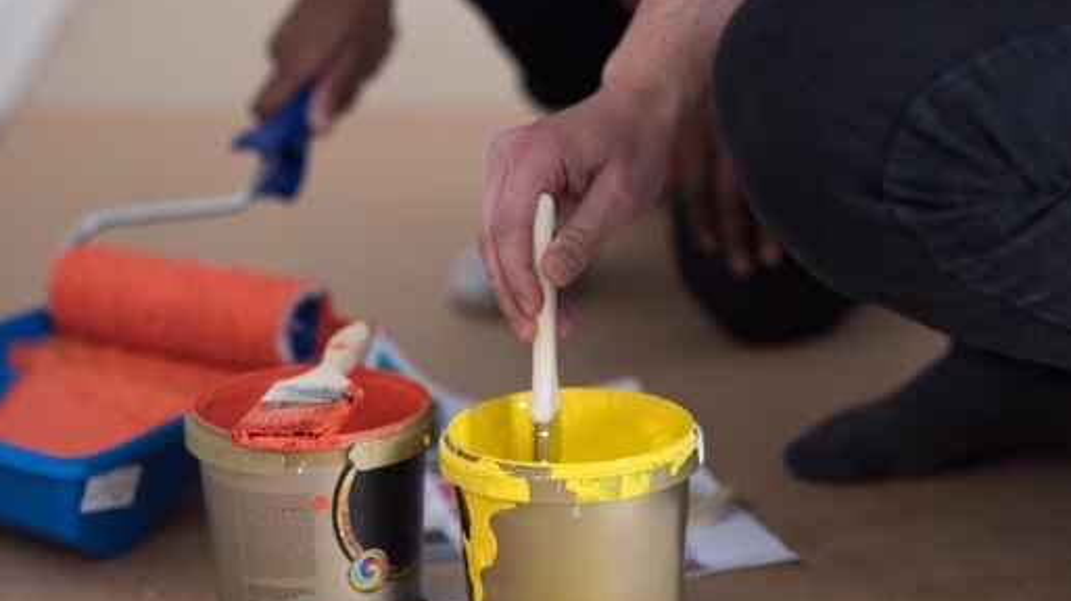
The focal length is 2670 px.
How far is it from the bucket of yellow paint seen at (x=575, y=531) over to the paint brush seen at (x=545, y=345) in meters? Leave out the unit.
0.11
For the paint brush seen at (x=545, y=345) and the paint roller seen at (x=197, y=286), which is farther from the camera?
paint roller
